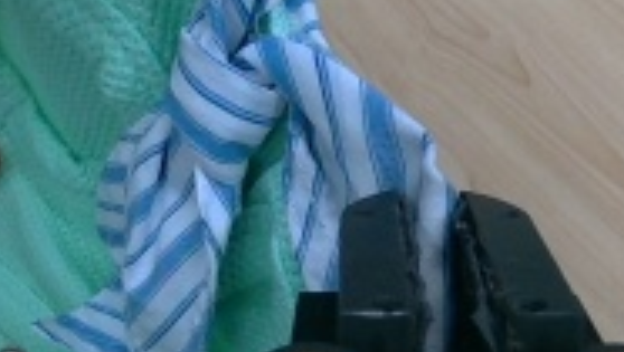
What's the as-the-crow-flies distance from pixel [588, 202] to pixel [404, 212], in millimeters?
About 186 millimeters.
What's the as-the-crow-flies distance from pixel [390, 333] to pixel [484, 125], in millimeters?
About 203 millimeters.
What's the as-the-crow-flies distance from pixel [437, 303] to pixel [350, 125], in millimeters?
About 25 millimeters.
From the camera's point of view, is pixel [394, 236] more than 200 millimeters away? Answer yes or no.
no
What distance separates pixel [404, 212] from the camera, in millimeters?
Roughly 88 millimeters from the viewpoint.
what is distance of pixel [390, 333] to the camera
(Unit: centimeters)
I'd estimate 7.1 centimeters.
